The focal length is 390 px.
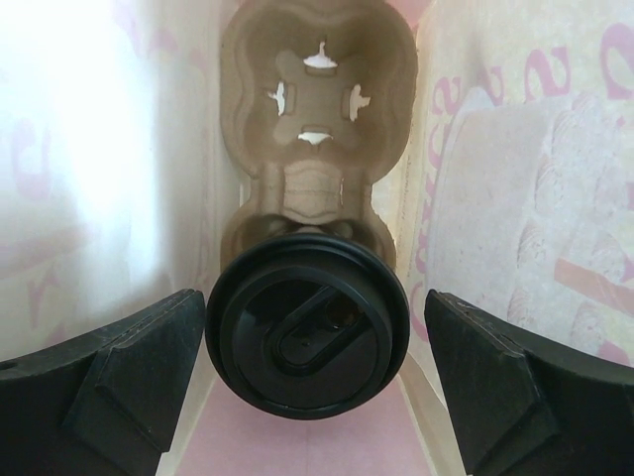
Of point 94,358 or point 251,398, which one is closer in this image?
point 94,358

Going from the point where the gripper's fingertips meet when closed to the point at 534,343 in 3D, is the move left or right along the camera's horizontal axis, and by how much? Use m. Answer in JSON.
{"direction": "right", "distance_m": 0.056}

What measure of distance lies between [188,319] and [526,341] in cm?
10.3

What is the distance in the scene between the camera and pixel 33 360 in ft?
0.258

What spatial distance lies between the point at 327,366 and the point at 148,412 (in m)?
0.056

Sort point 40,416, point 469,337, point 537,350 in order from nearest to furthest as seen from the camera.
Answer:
point 40,416 < point 537,350 < point 469,337

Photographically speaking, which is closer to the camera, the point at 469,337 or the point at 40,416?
the point at 40,416

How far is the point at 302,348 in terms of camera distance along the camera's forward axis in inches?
5.15

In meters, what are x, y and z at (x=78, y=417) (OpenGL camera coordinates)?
(-0.045, -0.034, -0.073)

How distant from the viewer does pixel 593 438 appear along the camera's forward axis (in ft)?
0.206

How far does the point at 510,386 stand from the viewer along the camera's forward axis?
88 mm

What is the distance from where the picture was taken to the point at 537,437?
7.8cm

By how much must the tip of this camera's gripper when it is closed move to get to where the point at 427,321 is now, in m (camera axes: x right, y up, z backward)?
(0.047, -0.015, -0.004)

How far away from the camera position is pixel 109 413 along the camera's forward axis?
0.084 metres

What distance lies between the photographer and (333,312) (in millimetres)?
128

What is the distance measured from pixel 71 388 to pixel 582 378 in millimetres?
91

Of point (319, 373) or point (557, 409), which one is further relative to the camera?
point (319, 373)

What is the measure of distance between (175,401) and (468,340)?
93 millimetres

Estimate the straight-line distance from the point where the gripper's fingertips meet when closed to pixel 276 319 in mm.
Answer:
24

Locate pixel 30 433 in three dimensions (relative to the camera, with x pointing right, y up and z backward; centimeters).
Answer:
(-4.5, -3.1, -6.0)

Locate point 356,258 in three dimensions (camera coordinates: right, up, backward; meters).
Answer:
(0.014, -0.007, -0.133)

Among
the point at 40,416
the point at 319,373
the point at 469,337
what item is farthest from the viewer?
the point at 319,373

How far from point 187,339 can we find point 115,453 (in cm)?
5.1

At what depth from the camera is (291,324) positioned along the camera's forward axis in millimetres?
128

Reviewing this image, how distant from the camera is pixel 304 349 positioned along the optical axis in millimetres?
131

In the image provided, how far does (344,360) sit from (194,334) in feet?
0.184
